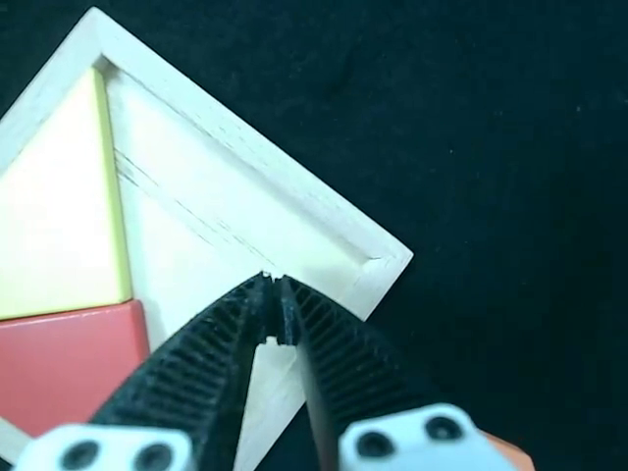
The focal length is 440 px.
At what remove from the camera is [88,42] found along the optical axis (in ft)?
0.432

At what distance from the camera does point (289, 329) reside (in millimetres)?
112

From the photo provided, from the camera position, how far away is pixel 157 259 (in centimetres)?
13.7

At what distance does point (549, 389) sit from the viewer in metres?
0.149

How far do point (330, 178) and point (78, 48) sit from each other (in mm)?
84

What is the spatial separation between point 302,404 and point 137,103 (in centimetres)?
10.7

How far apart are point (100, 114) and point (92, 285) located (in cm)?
5.1

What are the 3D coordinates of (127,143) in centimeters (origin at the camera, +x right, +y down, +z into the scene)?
(-5.5, -2.6, 13.5)

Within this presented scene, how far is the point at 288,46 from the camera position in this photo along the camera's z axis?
0.456ft

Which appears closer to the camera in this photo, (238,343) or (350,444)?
(350,444)

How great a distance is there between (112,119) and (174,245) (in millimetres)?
42

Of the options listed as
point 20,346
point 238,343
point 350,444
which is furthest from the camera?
point 20,346

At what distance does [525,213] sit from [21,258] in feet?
0.513

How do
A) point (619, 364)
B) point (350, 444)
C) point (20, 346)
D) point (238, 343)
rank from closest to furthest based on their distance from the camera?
point (350, 444)
point (238, 343)
point (20, 346)
point (619, 364)

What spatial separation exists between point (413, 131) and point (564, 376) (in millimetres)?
96

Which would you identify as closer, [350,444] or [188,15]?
[350,444]

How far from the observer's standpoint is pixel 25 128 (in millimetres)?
131

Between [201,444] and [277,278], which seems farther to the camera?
[277,278]

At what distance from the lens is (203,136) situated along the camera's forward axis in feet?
0.449

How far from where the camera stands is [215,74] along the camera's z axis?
0.137 m

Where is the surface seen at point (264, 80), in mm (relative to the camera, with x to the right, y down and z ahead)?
(-14, -46, 139)

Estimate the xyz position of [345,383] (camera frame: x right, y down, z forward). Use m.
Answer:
(0.008, 0.031, 0.090)

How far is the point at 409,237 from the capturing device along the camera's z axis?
0.471 feet
